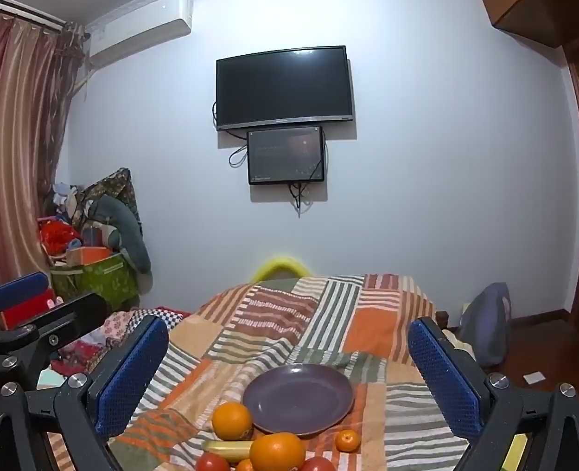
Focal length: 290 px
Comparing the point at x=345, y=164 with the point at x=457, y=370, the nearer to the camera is the point at x=457, y=370.
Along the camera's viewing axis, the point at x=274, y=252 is 5.2 feet out.
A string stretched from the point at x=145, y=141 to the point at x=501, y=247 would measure 7.5 feet.
